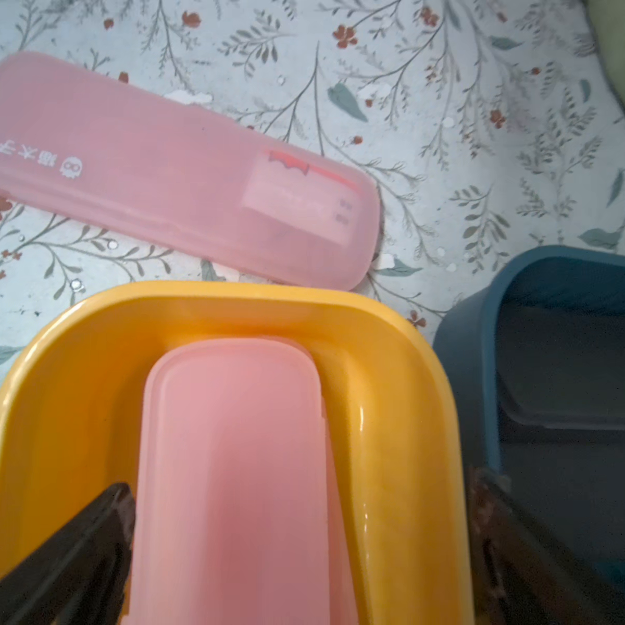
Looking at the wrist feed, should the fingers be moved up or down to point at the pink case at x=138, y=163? Up.
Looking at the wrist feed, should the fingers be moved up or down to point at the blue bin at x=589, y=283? Up.
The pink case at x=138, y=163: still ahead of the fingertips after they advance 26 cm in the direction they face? No.
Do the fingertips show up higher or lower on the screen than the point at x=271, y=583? Higher.
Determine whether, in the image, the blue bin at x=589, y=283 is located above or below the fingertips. Above.
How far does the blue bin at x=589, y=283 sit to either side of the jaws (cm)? Right by 15.6 cm.
